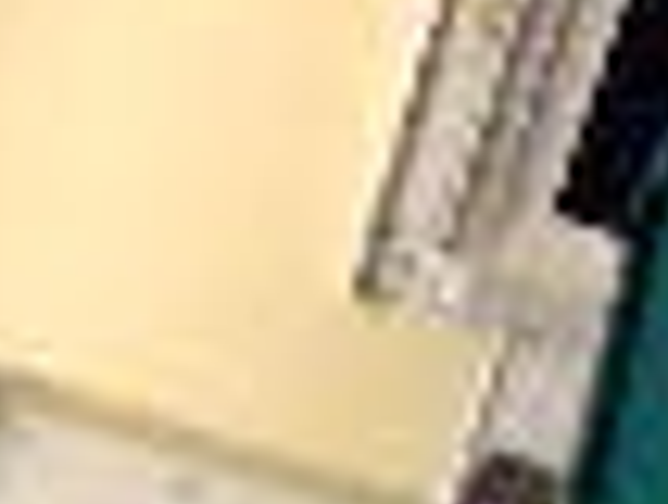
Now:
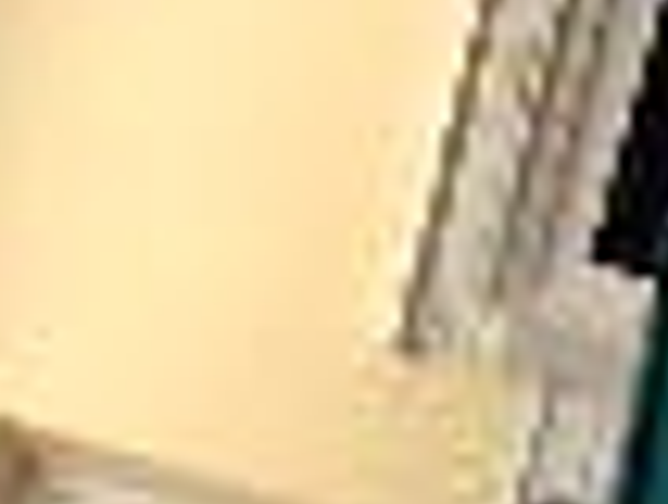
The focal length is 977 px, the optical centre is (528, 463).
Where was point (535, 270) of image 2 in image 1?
[500, 217]
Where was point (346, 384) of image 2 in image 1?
[303, 323]
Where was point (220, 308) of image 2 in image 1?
[177, 241]
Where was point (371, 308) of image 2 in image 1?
[331, 247]
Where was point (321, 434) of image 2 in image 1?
[275, 373]
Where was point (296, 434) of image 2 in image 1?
[248, 372]
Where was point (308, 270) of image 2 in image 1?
[269, 206]
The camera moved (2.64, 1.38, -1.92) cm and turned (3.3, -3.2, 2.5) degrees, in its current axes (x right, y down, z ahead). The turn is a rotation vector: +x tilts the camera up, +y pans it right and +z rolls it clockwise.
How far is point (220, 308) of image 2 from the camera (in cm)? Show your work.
Match in image 1: (177, 241)
Lens distortion: too large to triangulate
Depth by eye ≈ 324.3 cm
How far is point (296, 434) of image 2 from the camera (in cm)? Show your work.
Match in image 1: (248, 372)
Lens distortion: small
With the camera's turn undone = (248, 372) rotated by (-3.3, 3.2, -2.5) degrees = (305, 440)
Disparity in x = 305 - 296 = 9 px, too small to triangulate
Depth by eye ≈ 330.6 cm
